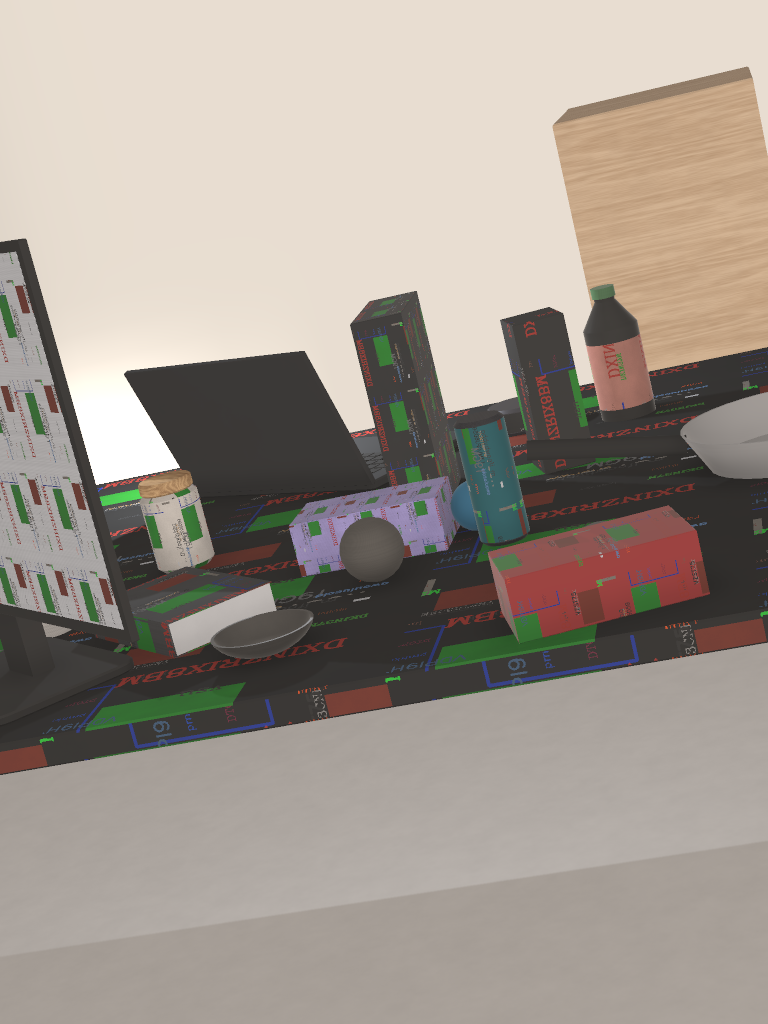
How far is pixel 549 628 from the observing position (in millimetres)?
1690

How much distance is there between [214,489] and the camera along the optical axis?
2.595m

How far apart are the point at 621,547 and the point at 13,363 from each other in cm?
55.2

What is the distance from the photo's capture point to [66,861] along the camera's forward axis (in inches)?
159.70

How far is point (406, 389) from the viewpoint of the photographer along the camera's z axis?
217.8cm

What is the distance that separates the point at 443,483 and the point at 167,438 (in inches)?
23.56

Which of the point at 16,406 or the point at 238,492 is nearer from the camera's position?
the point at 16,406

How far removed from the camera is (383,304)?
226.0cm

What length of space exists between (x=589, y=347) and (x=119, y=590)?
951 millimetres

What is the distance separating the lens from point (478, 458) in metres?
1.994

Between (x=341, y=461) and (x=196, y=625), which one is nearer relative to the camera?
(x=196, y=625)

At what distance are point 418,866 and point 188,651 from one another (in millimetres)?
1787

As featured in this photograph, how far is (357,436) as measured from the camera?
277.6cm

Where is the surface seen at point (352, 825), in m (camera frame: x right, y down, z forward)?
(-0.063, 0.623, 3.872)

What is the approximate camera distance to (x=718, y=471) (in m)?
2.071

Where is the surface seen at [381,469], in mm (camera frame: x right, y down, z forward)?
(-3, -54, 2464)

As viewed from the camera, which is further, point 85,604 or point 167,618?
point 167,618
